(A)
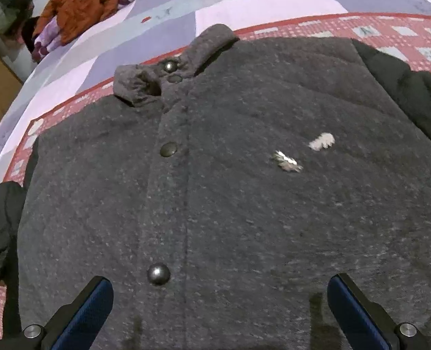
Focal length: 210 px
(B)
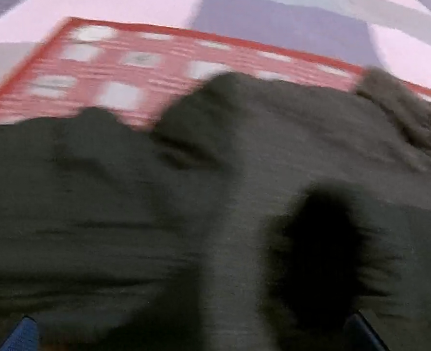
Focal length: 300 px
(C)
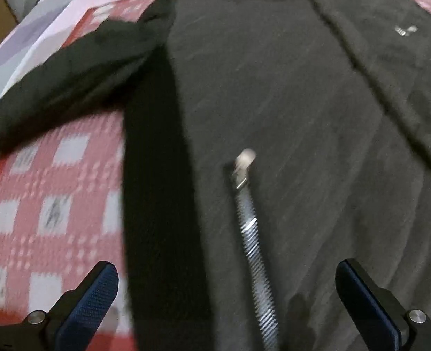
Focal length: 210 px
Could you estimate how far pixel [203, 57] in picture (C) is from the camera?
217 mm

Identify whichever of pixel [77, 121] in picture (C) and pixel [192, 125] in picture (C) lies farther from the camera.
Pixel [77, 121] in picture (C)

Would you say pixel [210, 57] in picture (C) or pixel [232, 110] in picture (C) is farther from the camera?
Pixel [210, 57] in picture (C)

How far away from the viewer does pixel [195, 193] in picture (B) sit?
177 mm

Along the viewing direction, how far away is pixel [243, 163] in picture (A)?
156 mm

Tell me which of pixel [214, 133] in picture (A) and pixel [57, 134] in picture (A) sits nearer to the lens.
Pixel [214, 133] in picture (A)

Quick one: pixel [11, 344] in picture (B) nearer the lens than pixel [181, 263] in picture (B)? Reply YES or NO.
YES

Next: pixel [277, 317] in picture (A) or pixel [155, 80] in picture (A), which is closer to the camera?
Pixel [277, 317] in picture (A)

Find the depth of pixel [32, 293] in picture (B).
131 mm

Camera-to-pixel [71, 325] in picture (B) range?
132 mm

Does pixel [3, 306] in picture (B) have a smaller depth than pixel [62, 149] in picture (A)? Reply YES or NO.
YES

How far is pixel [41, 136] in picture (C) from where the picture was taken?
237 mm

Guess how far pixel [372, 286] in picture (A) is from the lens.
88 mm

